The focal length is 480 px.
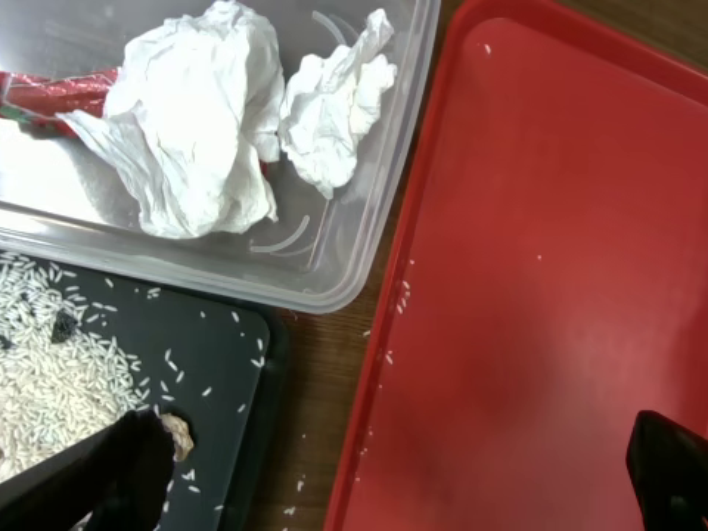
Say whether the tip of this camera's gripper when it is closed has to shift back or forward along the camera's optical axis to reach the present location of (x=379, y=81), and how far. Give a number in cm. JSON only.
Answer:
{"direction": "forward", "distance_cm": 11.6}

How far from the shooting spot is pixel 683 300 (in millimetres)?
337

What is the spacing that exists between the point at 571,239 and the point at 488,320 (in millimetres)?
83

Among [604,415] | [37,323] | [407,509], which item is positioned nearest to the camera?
[37,323]

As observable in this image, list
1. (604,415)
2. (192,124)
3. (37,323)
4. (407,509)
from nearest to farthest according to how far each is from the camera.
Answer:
(192,124), (37,323), (407,509), (604,415)

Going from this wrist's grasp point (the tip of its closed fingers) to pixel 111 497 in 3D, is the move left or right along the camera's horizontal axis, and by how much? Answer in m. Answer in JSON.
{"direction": "left", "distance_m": 0.048}

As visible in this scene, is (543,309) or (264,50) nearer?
(264,50)

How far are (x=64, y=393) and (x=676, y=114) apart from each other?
0.437m

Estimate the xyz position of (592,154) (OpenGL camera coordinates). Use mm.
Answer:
(168, 79, -322)

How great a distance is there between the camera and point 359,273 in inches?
11.18

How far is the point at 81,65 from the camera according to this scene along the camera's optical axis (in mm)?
265

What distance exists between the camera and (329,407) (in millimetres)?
294

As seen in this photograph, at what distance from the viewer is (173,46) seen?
0.231 meters

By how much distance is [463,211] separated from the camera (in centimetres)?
30.5

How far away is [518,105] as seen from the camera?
31.1 centimetres

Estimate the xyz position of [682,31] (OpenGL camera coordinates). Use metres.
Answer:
(0.249, 0.178, -0.339)

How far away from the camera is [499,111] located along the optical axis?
12.16 inches

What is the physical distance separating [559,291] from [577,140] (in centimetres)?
10.6

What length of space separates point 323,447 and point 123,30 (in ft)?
0.854

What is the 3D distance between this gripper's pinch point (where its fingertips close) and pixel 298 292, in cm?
19.2

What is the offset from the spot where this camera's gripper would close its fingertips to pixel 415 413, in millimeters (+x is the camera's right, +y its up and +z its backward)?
(31, -60, -206)

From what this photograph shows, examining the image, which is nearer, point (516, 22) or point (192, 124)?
point (192, 124)

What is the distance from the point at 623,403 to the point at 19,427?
372 mm

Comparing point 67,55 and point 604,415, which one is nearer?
point 67,55

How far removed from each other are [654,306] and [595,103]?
0.154 metres

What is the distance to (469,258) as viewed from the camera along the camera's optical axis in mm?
306

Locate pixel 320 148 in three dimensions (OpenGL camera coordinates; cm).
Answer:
(-1.6, 6.0, -25.0)
